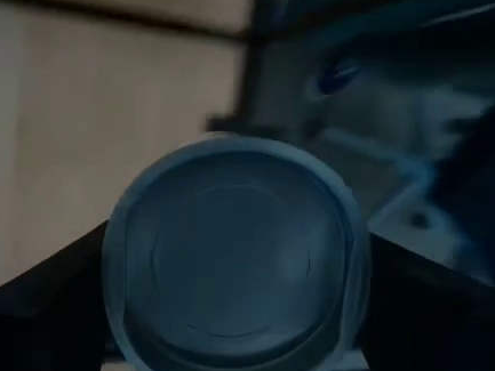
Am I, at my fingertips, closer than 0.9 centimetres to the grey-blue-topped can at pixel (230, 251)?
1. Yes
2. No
2
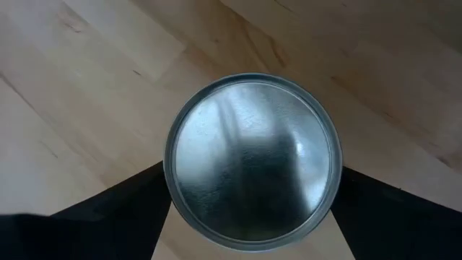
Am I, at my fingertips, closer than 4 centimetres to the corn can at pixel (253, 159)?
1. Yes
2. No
1
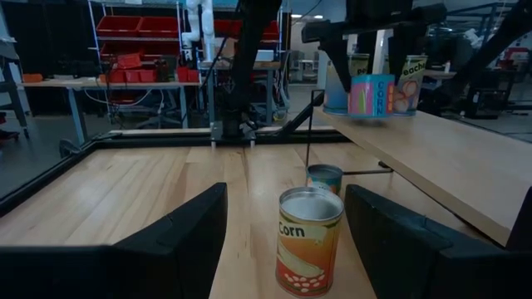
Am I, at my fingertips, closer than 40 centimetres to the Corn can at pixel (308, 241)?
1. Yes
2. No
1
